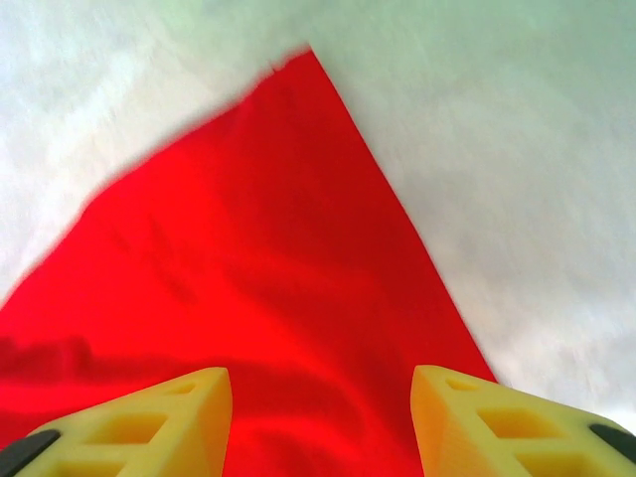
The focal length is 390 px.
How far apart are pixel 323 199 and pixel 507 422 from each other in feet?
0.263

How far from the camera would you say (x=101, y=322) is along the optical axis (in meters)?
0.155

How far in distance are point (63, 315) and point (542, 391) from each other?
17.7cm

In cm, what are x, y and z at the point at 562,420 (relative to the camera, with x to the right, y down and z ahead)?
(4.1, 3.0, 6.4)

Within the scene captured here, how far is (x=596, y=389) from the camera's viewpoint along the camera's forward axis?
111 millimetres

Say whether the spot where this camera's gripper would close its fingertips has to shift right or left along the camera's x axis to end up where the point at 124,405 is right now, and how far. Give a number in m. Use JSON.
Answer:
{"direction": "left", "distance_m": 0.037}

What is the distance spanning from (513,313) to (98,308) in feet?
0.493

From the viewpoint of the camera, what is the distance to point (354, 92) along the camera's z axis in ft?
0.402

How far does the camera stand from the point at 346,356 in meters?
0.130

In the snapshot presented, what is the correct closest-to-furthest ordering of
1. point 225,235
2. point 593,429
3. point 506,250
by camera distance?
point 593,429
point 506,250
point 225,235

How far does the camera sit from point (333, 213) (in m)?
0.127

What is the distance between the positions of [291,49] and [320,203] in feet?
0.168

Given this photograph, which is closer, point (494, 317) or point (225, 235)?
point (494, 317)

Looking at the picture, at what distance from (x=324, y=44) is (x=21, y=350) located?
17.5 cm

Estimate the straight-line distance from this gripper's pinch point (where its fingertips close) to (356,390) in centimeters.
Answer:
4.1

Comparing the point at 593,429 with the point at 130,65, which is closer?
the point at 593,429

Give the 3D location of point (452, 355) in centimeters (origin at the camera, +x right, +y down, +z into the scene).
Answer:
(4.3, 3.6, 12.1)

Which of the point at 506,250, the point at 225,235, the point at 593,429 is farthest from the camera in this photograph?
the point at 225,235

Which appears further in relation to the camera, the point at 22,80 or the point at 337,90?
the point at 22,80

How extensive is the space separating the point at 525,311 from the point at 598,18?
3.25 inches

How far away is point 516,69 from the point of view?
0.361ft

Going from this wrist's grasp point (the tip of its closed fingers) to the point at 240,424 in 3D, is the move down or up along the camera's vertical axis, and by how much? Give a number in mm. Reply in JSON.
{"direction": "down", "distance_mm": 32}

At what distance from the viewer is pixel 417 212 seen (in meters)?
0.121

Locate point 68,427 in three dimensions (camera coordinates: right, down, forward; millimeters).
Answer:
(-41, 32, 65)

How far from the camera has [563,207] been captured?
11.0 cm

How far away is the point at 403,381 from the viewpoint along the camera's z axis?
125 mm

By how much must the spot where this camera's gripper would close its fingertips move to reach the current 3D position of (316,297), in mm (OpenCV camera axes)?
(0, -16, 38)
